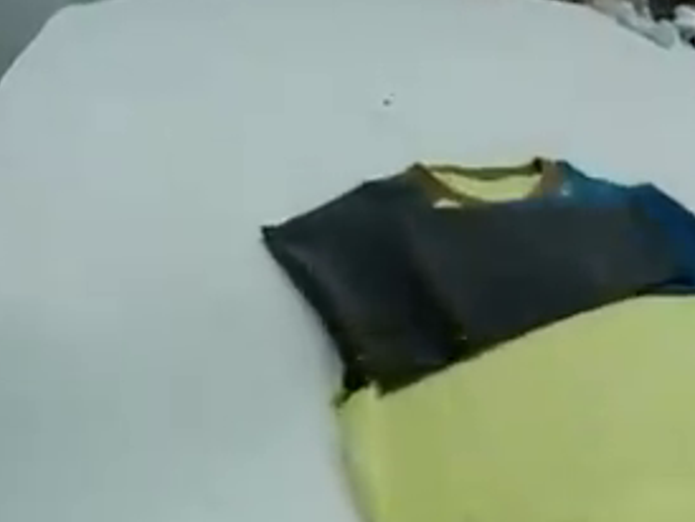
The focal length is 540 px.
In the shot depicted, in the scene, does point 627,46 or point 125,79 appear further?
point 627,46

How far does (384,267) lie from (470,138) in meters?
0.22

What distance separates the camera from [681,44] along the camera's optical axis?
3.410 feet

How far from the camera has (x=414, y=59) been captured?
0.65m

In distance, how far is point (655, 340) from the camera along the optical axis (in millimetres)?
314

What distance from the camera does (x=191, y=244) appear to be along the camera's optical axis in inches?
14.39

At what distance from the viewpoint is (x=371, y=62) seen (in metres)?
0.63

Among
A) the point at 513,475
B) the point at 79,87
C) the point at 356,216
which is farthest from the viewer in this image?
the point at 79,87

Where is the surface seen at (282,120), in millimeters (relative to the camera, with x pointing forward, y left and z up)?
(500, 66, 133)

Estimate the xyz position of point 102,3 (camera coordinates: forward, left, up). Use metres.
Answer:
(0.856, 0.488, 0.482)

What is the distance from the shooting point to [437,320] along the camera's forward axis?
311mm

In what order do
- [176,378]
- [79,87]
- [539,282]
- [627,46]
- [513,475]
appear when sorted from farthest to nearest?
[627,46]
[79,87]
[539,282]
[176,378]
[513,475]

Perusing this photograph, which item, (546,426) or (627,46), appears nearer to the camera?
(546,426)

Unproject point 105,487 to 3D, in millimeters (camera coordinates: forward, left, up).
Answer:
(234, 128, -103)

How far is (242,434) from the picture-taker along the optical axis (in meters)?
0.26

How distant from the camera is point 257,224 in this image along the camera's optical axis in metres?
0.38

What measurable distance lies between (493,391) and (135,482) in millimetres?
197

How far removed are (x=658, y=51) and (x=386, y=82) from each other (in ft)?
2.29

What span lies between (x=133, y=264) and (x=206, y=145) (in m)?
0.15

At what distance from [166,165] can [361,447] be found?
29.9 cm

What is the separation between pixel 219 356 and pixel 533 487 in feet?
0.60

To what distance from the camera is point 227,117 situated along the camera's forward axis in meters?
0.50
